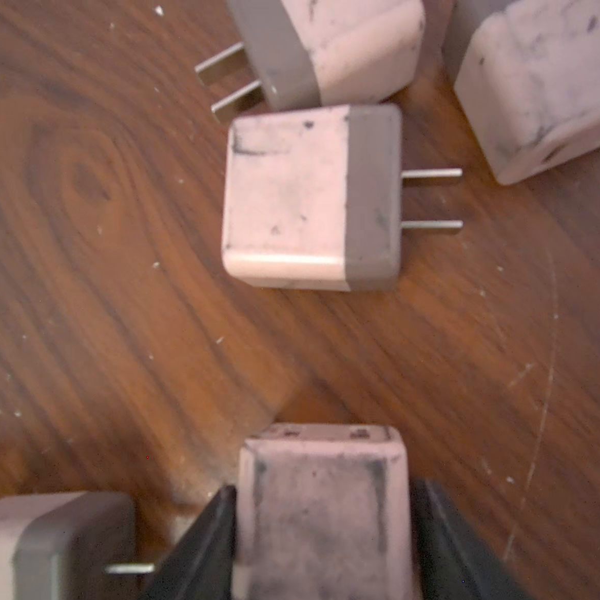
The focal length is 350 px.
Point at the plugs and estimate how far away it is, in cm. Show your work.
Pixel: (310, 197)
Opposite edges: (224, 196), (401, 198)
Size in the image = √((401 - 224)² + (198 - 196)²) = 177 px
Physical size ≈ 4.5 cm
Distance from the camera = focal length · physical size / size in the image = 350 · 4.5 / 177 = 8.9 cm
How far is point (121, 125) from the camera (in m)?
0.126
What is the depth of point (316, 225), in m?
0.084
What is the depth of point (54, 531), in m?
0.083
